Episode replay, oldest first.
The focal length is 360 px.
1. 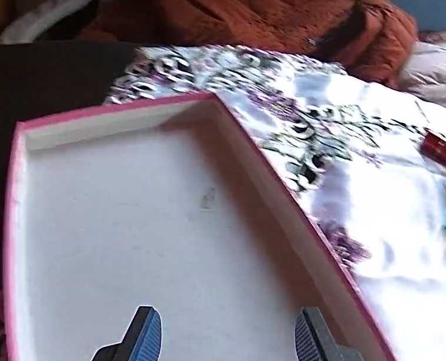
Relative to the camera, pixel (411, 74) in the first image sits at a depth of 68.4 centimetres.
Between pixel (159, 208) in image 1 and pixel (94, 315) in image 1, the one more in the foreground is pixel (94, 315) in image 1.
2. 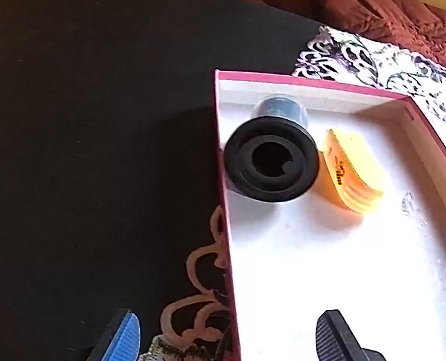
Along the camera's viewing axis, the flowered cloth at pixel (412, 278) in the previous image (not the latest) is 24.0 centimetres out.
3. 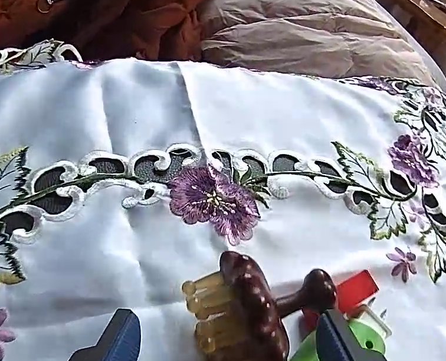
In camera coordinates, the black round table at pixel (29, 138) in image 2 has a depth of 25.7 centimetres.
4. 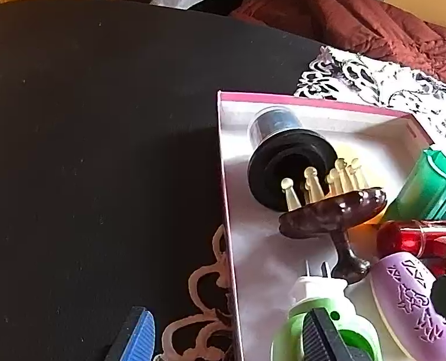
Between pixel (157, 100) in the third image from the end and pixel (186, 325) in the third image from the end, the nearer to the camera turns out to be pixel (186, 325) in the third image from the end.
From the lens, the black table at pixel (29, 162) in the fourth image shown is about 25.8 centimetres away.
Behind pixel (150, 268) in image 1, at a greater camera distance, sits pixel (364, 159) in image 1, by 11.9 centimetres.
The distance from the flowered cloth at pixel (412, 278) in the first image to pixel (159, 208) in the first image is 19.8 centimetres.
